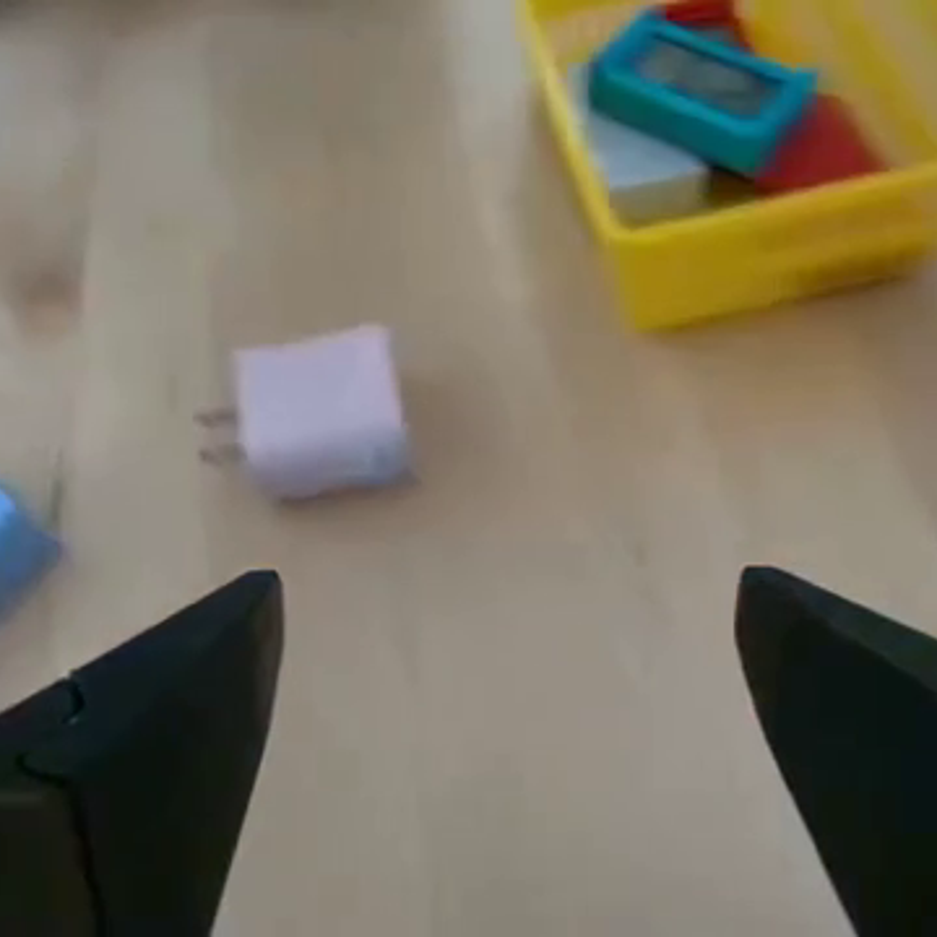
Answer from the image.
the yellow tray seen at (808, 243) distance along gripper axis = 13 centimetres
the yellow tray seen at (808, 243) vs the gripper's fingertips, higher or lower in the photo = higher
